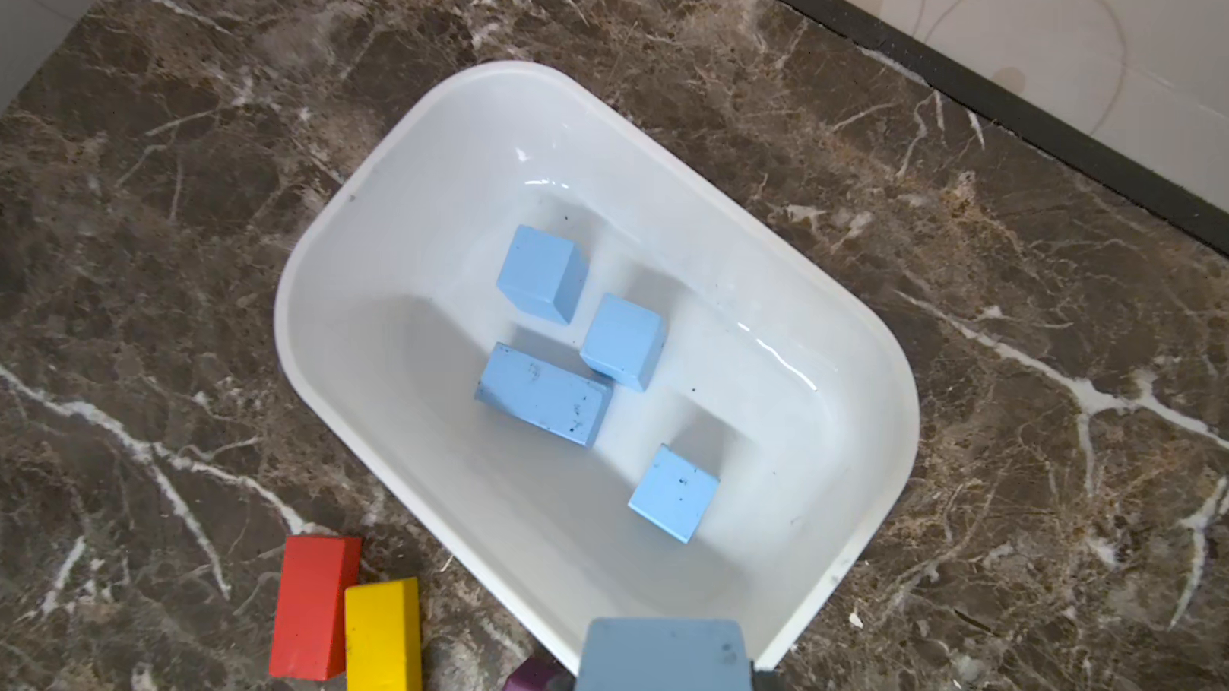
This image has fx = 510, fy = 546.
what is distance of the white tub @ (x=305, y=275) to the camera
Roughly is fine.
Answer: 22 cm
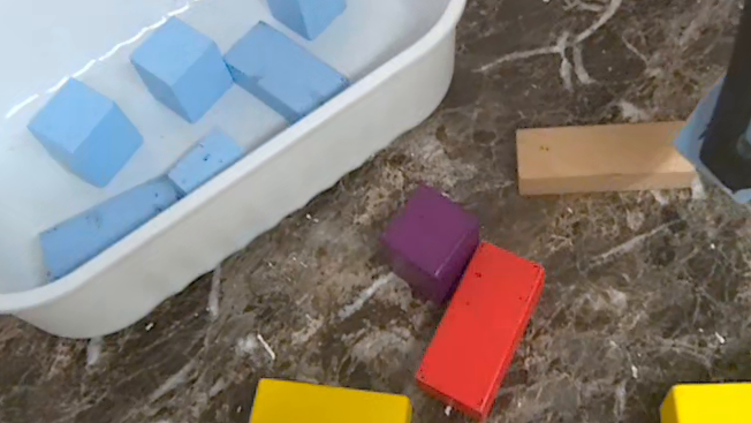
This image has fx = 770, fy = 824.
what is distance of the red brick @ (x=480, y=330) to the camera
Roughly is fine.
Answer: 30 cm
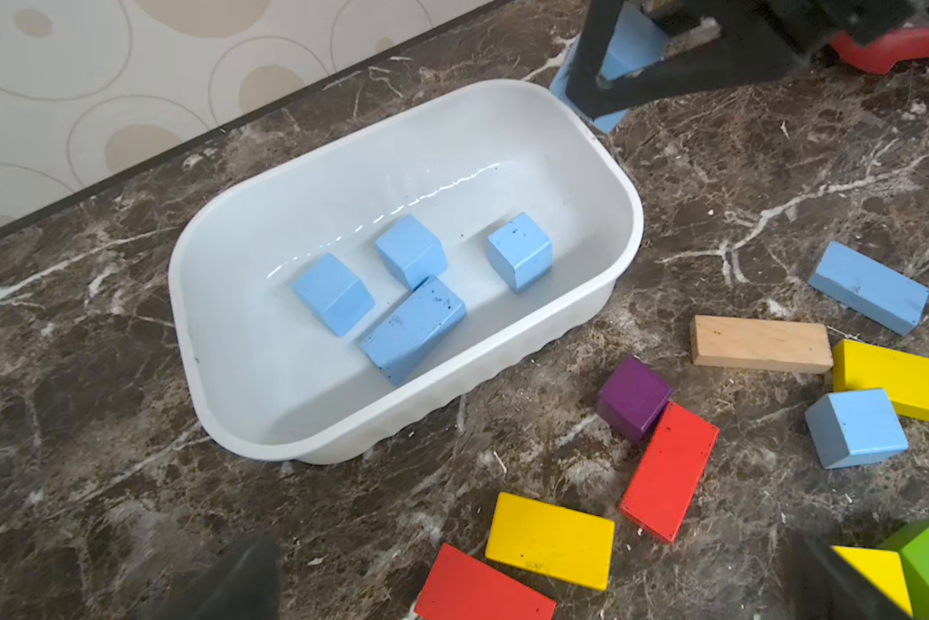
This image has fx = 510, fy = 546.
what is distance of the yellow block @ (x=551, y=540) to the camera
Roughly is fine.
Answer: 25 cm
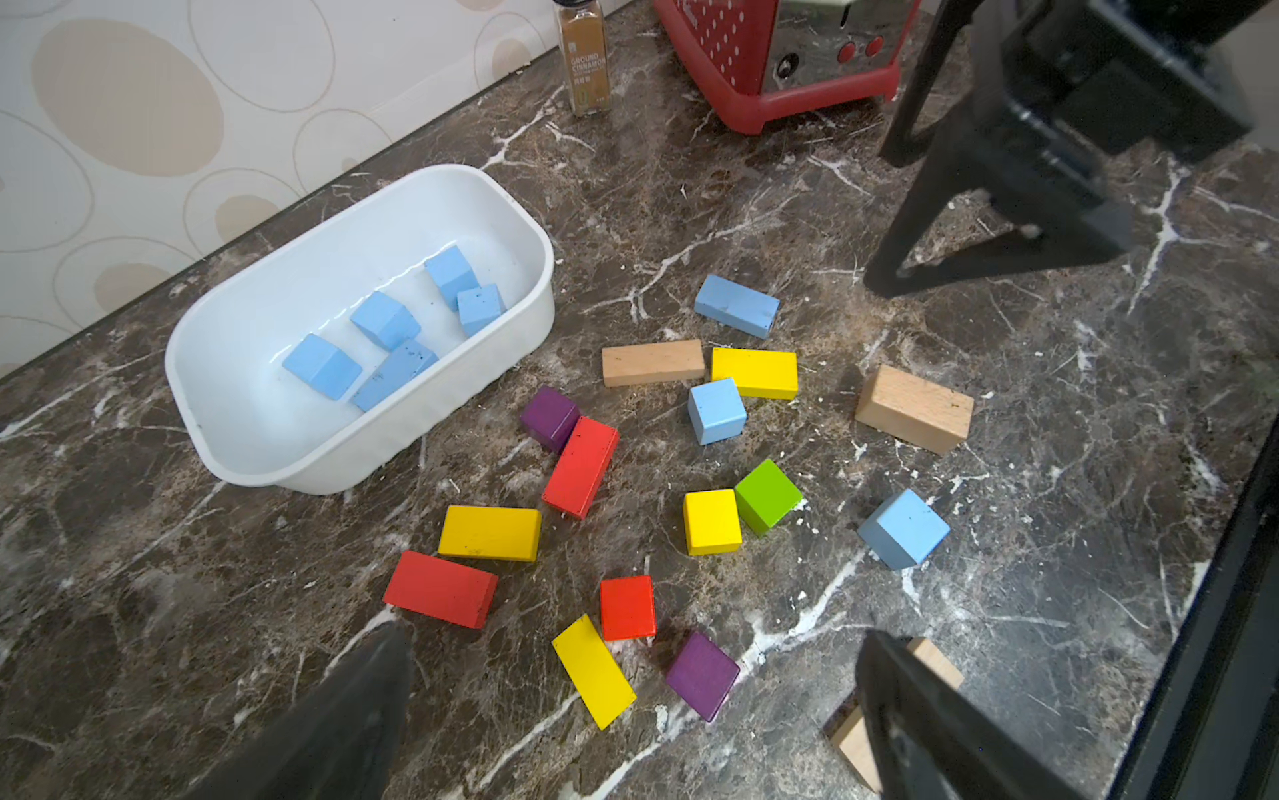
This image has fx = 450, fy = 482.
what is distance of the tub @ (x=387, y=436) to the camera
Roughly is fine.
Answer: 29 cm
